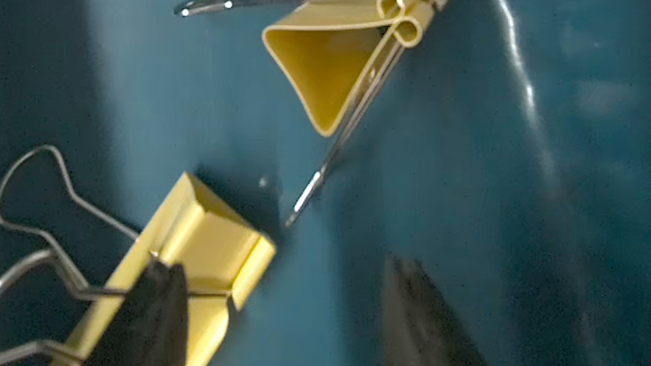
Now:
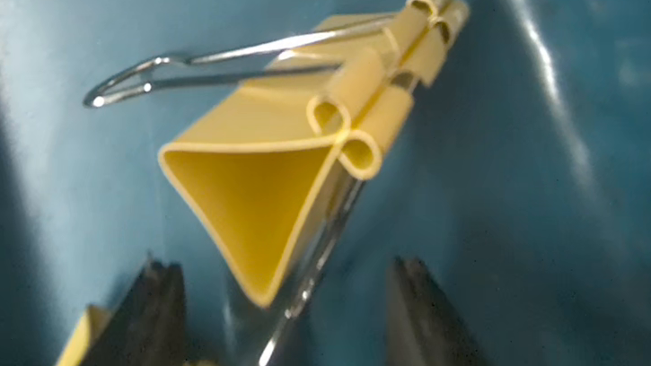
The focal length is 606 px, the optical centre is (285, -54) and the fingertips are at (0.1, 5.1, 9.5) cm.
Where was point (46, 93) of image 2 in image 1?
[130, 10]
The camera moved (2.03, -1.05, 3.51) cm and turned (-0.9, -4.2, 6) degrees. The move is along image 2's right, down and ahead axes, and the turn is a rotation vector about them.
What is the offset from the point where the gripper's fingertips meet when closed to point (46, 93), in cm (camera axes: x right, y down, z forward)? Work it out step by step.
Same point in image 1: (130, 10)
Lens distortion: small
Without the rotation = (130, 10) rotated by (0.9, 4.2, -6) degrees = (184, 13)
Disparity in x = 184 - 46 = 138 px
Pixels from centre = 184 - 285 = -101 px
Depth = (focal length * move right - pixels from centre * move ahead) / disparity = (606 * 2.03 - (-101) * 3.51) / 138 = (1230.18 - (-354.51)) / 138 = 1584.69 / 138 = 11.5 cm
Right of the camera ≈ -4.5 cm
Down from the camera ≈ 2.6 cm
Offset = (right, down, depth) - fingertips = (-4.5, 2.6, 11.5) - (0.1, 5.1, 9.5) = (-4.6, -2.5, 2.0) cm
Between the fingers? no
